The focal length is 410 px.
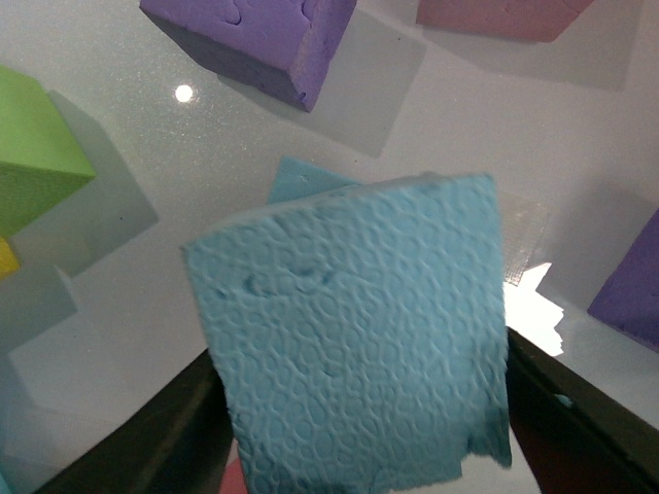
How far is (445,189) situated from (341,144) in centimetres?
13.3

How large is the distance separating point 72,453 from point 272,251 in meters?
0.229

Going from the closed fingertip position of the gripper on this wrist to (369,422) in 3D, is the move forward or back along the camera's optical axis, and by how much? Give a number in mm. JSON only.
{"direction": "back", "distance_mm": 21}

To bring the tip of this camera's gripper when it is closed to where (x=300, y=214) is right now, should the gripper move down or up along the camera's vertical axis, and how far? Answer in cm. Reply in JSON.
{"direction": "up", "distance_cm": 2.9}

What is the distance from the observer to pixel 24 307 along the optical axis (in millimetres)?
225

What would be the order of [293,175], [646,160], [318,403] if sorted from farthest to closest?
[646,160]
[293,175]
[318,403]

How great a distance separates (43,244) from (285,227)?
20.5 cm

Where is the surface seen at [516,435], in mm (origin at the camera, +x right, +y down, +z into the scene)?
(41, 40, 89)

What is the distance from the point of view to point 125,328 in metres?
0.221

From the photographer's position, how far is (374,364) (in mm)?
80

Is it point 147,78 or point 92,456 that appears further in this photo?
point 147,78

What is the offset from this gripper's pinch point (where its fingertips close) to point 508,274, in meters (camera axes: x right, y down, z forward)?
(0.078, -0.011, 0.097)

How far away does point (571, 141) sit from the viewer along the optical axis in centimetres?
19.3

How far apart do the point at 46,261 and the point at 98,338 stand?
0.050 metres

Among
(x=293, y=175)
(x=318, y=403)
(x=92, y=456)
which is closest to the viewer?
(x=92, y=456)

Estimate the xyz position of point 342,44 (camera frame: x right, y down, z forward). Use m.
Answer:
(0.007, -0.102, 0.201)

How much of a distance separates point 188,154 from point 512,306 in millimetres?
179

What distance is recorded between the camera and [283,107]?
206 mm

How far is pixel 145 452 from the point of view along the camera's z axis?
0.061 metres

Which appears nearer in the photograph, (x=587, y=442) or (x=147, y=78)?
(x=587, y=442)

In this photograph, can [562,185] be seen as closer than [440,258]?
No

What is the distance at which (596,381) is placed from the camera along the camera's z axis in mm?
197

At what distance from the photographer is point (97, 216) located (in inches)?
8.57

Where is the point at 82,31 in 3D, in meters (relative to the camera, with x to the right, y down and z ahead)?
(-0.127, -0.115, 0.211)

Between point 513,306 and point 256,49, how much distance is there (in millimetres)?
160

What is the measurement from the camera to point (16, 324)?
0.743ft

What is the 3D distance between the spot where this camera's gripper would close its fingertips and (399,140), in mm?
128
